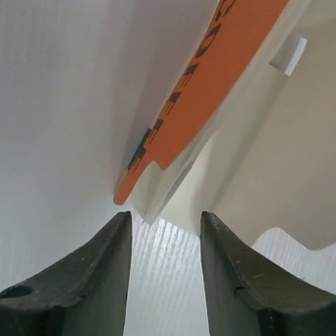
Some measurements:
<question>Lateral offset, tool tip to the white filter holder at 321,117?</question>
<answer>6.4 cm to the right</answer>
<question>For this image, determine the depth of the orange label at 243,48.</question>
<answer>10.6 cm</answer>
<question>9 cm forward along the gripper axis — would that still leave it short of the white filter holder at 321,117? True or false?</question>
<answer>False</answer>
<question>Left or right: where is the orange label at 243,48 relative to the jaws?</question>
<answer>Right</answer>
